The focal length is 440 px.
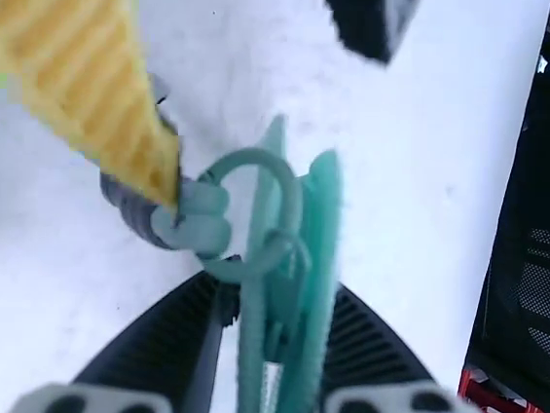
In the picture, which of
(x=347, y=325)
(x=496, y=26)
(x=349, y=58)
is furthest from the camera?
(x=496, y=26)

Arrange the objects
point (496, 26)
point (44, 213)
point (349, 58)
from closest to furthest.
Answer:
point (44, 213), point (349, 58), point (496, 26)

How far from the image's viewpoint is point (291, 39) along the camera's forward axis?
274mm

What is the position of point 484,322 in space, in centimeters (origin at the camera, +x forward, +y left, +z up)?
(62.8, -29.9, -16.6)

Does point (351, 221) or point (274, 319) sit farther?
point (351, 221)

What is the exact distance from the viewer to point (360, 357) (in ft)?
0.300

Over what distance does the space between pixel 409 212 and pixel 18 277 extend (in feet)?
0.976

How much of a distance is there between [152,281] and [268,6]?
0.175 metres

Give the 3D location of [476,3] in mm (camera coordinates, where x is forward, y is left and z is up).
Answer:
(373, -173, 175)

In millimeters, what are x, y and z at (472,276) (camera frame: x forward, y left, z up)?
(472, -213, -75)

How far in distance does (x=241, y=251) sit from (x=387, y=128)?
155 millimetres

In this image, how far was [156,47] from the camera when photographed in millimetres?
225

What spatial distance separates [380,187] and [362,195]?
0.80 inches

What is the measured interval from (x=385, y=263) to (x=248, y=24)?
0.230m

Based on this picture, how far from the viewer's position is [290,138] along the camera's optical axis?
0.290 meters

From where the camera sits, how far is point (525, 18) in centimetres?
42.0

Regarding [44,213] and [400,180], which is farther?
[400,180]

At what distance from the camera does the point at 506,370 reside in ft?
1.943

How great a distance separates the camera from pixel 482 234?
18.28 inches

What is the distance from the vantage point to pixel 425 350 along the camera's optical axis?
0.451 meters

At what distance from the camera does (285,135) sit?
28.7cm

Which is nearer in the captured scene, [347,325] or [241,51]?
[347,325]

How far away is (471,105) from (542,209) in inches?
9.53
